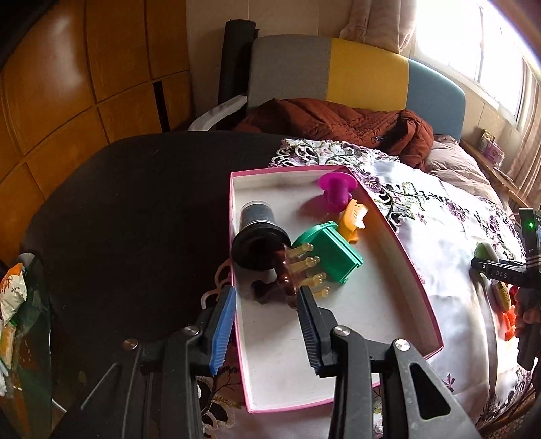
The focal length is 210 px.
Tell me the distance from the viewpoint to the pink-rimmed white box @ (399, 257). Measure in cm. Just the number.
20.6
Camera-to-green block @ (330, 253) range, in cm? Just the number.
19.9
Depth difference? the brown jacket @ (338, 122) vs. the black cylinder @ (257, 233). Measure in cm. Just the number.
43.7
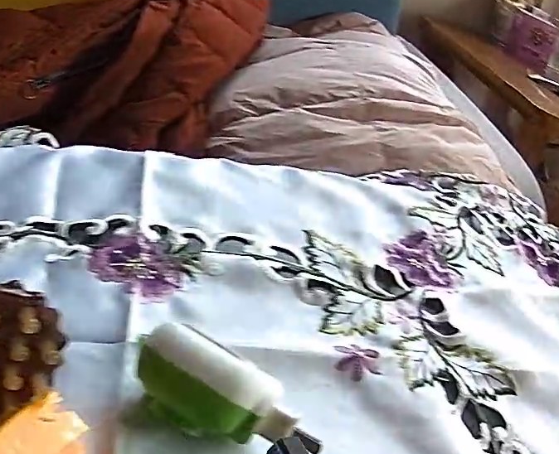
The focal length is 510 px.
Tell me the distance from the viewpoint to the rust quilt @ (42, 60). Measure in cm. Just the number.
56.7
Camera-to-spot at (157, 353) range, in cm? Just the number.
20.7
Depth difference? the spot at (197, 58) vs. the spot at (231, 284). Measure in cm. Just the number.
28.5
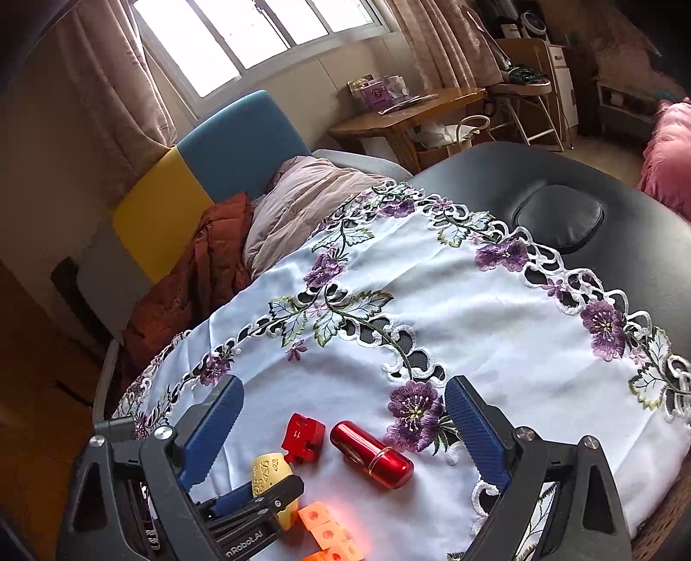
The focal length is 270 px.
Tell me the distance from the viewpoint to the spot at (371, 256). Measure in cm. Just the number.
33.8
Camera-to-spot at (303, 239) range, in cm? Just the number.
50.7
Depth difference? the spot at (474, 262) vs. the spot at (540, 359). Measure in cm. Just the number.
9.1
